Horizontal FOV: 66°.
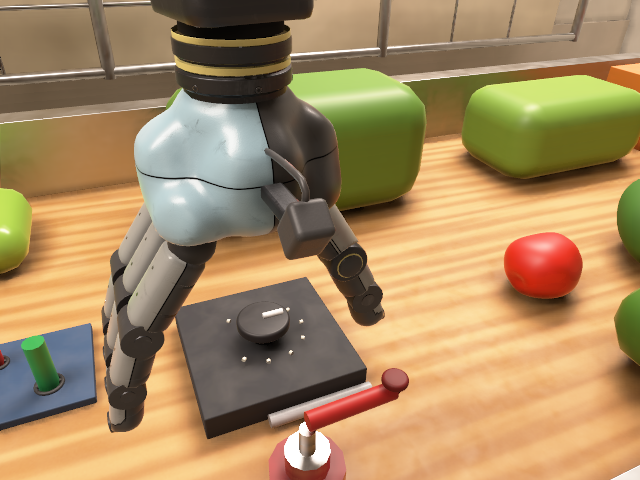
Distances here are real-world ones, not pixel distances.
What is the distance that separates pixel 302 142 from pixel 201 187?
0.060 metres

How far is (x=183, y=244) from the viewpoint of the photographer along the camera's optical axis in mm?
247

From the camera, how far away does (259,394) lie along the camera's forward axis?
568mm

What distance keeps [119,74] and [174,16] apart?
1.594 metres

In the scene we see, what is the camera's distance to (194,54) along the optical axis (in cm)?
22.8

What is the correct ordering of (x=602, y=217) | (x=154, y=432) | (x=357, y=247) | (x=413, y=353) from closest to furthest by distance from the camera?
(x=357, y=247) < (x=154, y=432) < (x=413, y=353) < (x=602, y=217)

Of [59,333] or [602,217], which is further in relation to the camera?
[602,217]

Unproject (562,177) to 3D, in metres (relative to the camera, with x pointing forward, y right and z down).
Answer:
(1.159, 0.566, -0.146)

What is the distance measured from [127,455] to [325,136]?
44.6cm

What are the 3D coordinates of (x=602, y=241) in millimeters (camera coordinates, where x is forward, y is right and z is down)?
(926, 527, 3)

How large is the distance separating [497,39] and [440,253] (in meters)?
1.653

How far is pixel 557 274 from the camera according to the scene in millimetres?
721

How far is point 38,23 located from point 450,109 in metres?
1.400

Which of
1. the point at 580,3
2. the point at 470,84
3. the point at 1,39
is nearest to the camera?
the point at 470,84

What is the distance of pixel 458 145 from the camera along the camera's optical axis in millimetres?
1312

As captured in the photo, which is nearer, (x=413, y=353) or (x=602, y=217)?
(x=413, y=353)

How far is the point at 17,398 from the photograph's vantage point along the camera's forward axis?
585 millimetres

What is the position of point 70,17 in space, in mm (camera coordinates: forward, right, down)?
(1706, -857, -764)

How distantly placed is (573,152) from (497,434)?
30.13 inches

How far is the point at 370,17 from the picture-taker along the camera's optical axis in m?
2.131

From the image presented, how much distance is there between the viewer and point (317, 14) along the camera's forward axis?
203.5cm

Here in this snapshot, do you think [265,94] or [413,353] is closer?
[265,94]

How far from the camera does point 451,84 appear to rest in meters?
1.294
